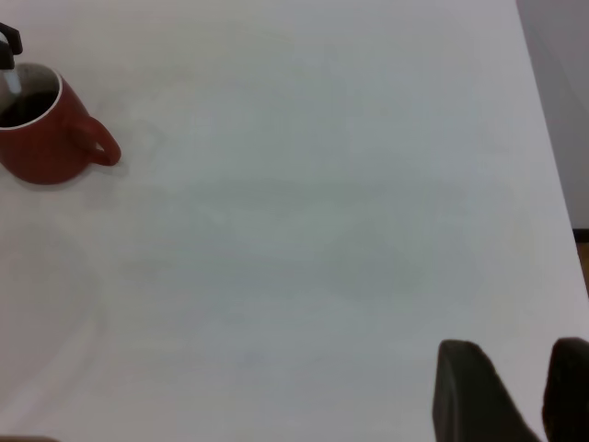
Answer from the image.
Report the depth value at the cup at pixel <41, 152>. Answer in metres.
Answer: 0.518
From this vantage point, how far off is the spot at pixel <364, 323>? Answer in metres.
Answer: 0.492
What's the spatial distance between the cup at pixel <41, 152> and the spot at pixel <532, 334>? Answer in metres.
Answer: 0.466
